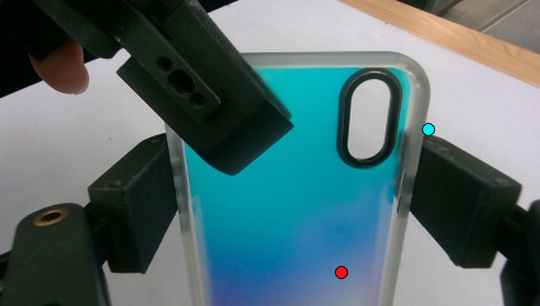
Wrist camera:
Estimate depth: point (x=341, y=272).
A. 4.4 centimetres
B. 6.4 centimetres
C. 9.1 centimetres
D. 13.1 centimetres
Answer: C. 9.1 centimetres
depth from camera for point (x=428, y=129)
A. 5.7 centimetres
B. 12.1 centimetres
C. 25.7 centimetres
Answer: C. 25.7 centimetres
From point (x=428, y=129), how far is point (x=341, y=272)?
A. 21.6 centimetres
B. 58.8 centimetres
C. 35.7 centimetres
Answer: A. 21.6 centimetres
